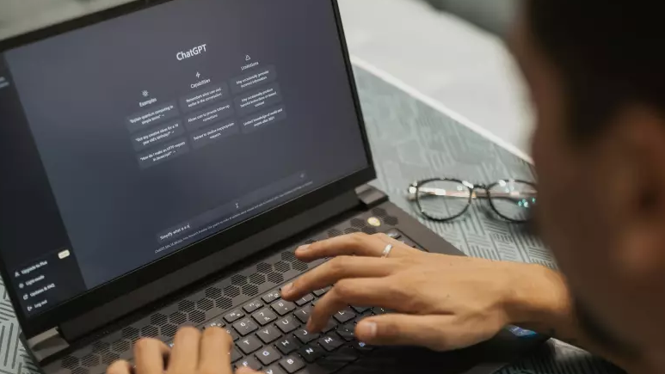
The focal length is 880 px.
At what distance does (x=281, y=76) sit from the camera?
2.89 ft

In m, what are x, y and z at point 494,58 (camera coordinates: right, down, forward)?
(0.29, -0.23, 1.54)

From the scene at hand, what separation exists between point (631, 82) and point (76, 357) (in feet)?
1.89

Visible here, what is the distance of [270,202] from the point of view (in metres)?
0.90

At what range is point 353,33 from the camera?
5.22ft

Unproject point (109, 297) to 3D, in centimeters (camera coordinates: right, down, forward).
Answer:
(-20, 10, 81)

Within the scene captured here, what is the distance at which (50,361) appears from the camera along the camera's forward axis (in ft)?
2.54

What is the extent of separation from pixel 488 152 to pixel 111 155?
20.5 inches

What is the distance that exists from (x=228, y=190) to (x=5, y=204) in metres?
0.21

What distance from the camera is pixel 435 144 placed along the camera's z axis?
1.14 meters

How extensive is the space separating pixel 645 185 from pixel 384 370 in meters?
0.43

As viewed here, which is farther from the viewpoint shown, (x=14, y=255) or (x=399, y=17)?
(x=399, y=17)

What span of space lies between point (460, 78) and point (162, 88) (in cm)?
78

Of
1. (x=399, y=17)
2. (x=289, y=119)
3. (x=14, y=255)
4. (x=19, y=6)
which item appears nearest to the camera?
(x=14, y=255)

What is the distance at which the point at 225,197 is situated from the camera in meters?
0.86

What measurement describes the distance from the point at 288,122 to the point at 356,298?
212mm

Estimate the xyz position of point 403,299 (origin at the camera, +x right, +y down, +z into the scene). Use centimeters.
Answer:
(6, 10, 77)

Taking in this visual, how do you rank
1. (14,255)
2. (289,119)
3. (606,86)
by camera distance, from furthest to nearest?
(289,119), (14,255), (606,86)

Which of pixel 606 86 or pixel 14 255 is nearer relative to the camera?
pixel 606 86

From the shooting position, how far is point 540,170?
45 centimetres

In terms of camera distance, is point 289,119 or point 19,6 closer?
point 289,119

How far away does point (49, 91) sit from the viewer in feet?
2.45

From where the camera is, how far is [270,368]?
768 millimetres
